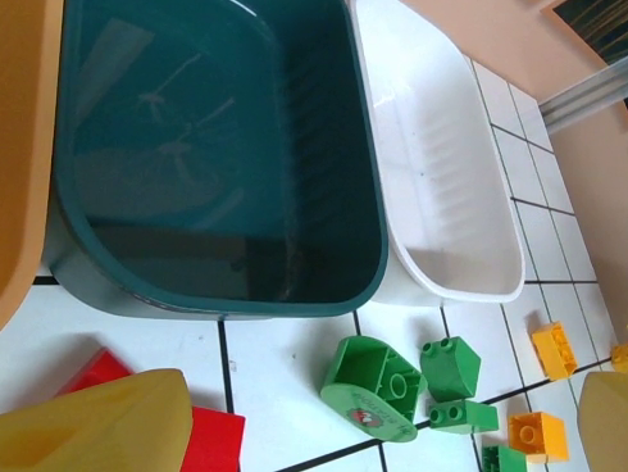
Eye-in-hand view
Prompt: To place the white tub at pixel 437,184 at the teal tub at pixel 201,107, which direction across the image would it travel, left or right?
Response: left

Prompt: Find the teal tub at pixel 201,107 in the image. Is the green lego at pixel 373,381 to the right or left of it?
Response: right

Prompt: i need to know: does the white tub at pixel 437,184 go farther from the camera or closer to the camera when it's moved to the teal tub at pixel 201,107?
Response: closer

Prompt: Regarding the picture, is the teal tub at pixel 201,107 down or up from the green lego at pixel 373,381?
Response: up

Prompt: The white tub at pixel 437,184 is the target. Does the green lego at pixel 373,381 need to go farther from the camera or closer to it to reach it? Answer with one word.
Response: farther

